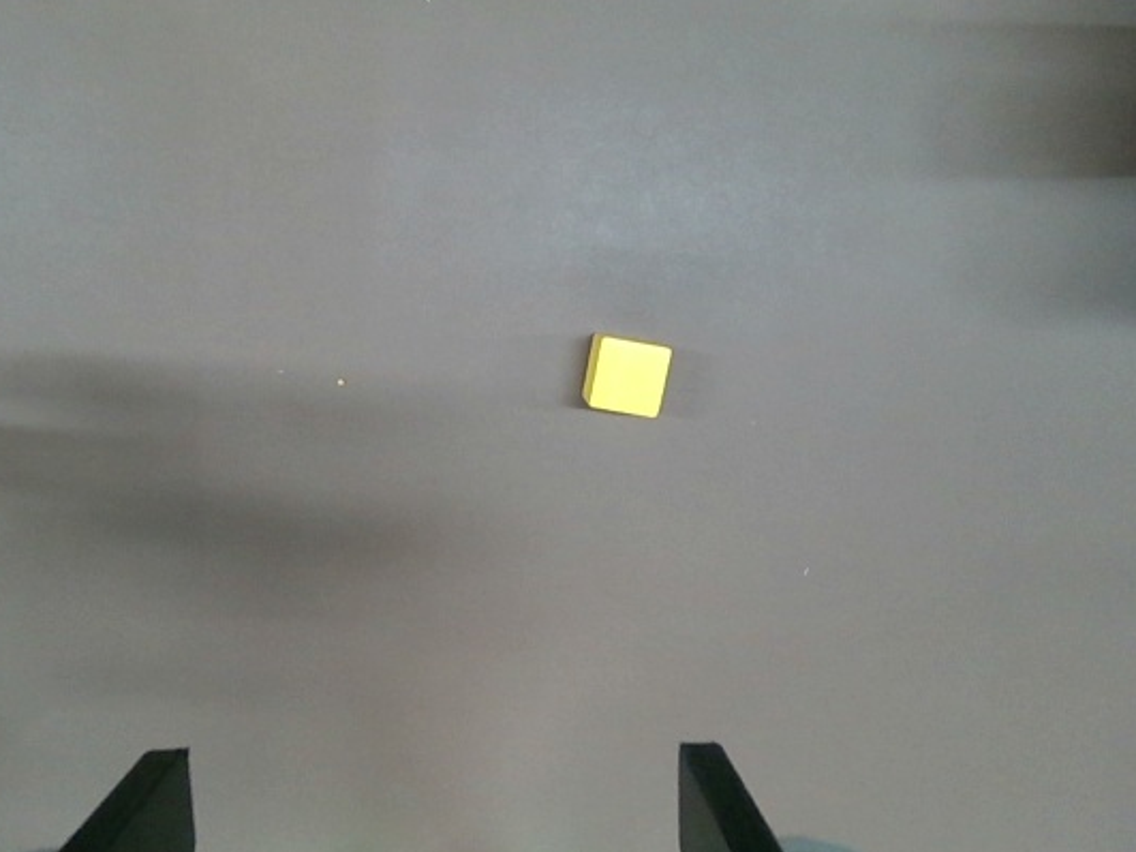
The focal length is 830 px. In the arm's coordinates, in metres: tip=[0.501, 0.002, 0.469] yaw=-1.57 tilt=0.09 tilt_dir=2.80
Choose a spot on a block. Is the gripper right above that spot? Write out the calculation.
Block: at (625, 373)
Going straight down, the gripper lands at: (488, 414)
Offset right in the picture ≈ 0.097 m
Offset up in the picture ≈ 0.035 m
Picture right, in the arm's axes = (cos(yaw), sin(yaw)) = (cos(-1.57), sin(-1.57)) = (0.001, -1.000)
Picture up, in the arm's axes = (-sin(yaw), cos(yaw)) = (1.000, 0.001)
Move = offset right × picture right + offset up × picture up = 0.097 × (0.001, -1.000) + 0.035 × (1.000, 0.001) = (0.035, -0.097) m
Target = tip + move = (0.501, 0.002) + (0.035, -0.097) = (0.536, -0.095) m
Distance to move = √(0.035² + (-0.097)²) = 0.103 m
Lined up (within 0.02 m)? 0.103 ≥ 0.02, so no
